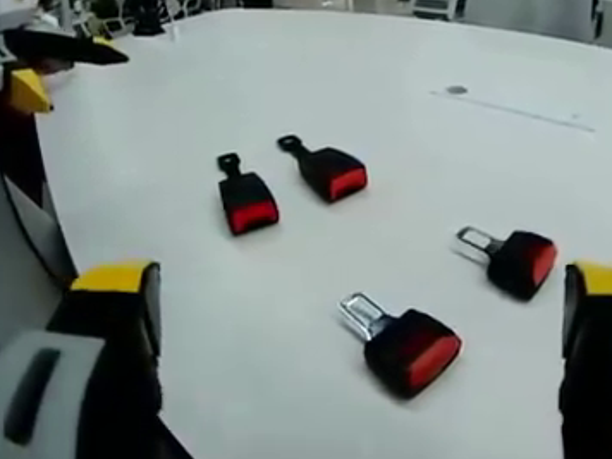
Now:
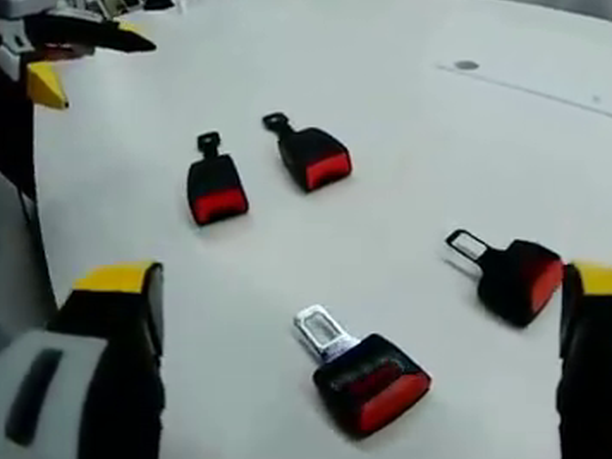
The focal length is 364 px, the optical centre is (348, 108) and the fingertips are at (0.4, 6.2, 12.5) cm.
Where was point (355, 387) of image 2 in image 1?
[400, 352]
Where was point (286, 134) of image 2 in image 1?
[302, 154]
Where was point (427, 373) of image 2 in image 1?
[458, 337]
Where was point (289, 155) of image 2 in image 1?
[310, 171]
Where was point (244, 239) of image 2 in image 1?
[278, 245]
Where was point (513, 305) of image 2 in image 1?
[517, 283]
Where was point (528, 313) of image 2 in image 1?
[531, 288]
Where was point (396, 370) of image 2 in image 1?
[433, 335]
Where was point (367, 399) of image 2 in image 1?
[412, 361]
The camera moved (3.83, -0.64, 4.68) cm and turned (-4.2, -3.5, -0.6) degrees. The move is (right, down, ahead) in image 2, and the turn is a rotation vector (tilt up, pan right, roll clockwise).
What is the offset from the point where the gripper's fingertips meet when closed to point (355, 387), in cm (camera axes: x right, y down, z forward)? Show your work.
Match in image 1: (400, 352)
Lens distortion: too large to triangulate
Depth ≈ 14.1 cm
Right of the camera ≈ 0.3 cm
Down from the camera ≈ 13.9 cm
Offset = (right, down, depth) - fingertips = (0.3, 13.9, 14.1) - (0.4, 6.2, 12.5) = (-0.1, 7.7, 1.6) cm
Between the fingers? no
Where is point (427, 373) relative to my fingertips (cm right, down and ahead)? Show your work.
Match in image 1: (458, 337)
Lens distortion: too large to triangulate
Depth ≈ 15.0 cm
Right of the camera ≈ 4.1 cm
Down from the camera ≈ 14.0 cm
Offset = (right, down, depth) - fingertips = (4.1, 14.0, 15.0) - (0.4, 6.2, 12.5) = (3.7, 7.8, 2.5) cm
Between the fingers? no
